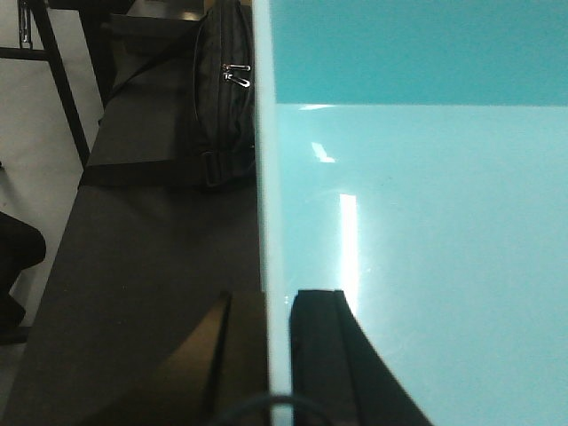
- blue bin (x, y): column 417, row 203
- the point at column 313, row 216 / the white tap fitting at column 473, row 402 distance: Not in the image.
